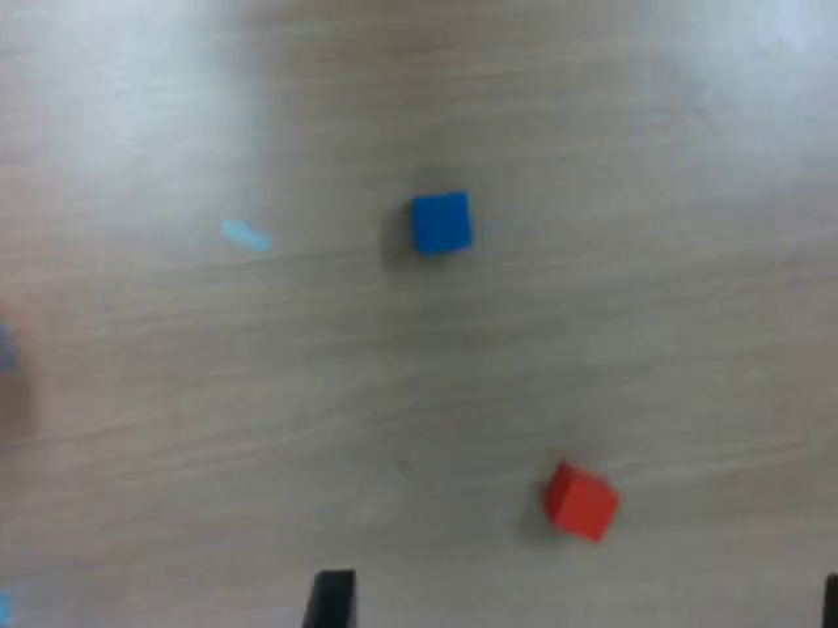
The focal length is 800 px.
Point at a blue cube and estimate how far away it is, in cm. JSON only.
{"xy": [441, 221], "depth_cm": 36.6}
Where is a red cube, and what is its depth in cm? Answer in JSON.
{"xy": [580, 501], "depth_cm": 38.6}
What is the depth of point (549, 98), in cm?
38.9
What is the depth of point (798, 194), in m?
0.402
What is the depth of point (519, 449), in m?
0.408
